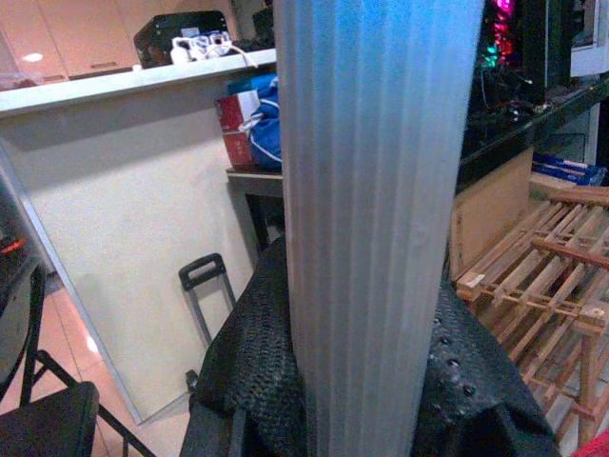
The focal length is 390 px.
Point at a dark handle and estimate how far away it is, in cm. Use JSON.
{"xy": [188, 283], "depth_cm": 117.3}
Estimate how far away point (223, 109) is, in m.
1.193
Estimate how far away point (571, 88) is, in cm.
120.1
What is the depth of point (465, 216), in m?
0.874
